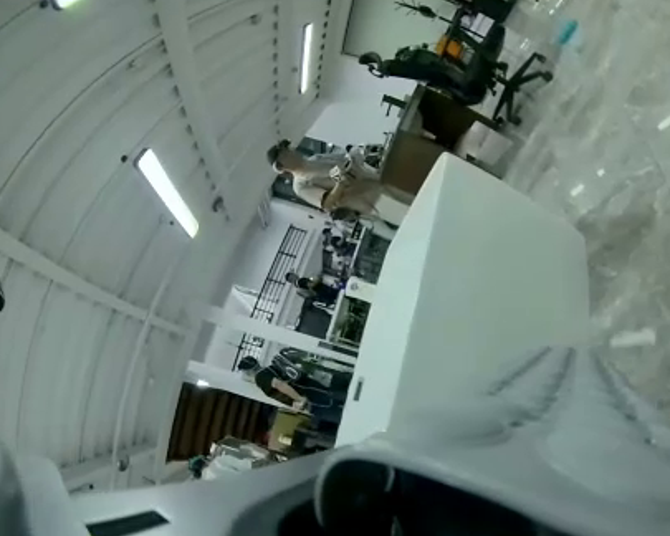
<question>Is the camera closer to the surface at (262, 229) than to the surface at (591, 157)? Return a boolean.</question>
<answer>false</answer>
<question>Is the camera closer to the surface at (293, 219) than to the surface at (209, 174)? Return a boolean.</question>
<answer>false</answer>
<question>Is the camera closer to the surface at (315, 349) than to the surface at (578, 131)? Return a boolean.</question>
<answer>false</answer>
<question>Work out how far the surface at (348, 191) is from the camera's viewpoint. Use metres.</question>
<answer>1.85</answer>
<question>How far apart, point to point, are the surface at (591, 157) and the surface at (578, 131) (metres)?</question>
<answer>0.23</answer>
<question>Report the point-to-point distance between the surface at (262, 229) and the surface at (315, 349). Use metres.</question>
<answer>3.50</answer>
